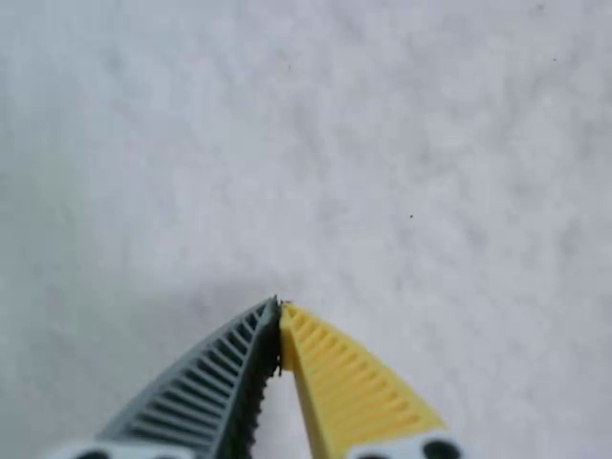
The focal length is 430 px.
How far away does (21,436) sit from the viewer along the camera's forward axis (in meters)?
0.140

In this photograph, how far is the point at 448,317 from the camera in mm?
142

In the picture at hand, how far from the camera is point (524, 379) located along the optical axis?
0.452 ft

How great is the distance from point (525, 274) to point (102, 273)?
14.4 centimetres

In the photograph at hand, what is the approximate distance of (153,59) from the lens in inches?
6.55

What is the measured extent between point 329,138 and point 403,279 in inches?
2.24

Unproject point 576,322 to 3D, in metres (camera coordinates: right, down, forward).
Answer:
(0.087, 0.030, 0.140)

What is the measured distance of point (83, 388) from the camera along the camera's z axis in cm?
14.2

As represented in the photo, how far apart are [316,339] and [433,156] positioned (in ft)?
0.265

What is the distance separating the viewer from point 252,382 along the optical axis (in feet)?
0.327

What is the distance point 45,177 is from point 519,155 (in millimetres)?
171

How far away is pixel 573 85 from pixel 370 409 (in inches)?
5.52

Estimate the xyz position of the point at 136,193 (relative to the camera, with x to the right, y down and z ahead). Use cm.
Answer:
(-6.2, -1.3, 15.6)

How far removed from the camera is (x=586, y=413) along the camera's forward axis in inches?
5.31

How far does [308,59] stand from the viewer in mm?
163

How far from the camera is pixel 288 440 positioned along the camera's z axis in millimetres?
136

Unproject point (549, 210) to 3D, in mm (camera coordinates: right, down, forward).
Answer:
(83, -6, 148)

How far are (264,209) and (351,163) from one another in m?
0.035
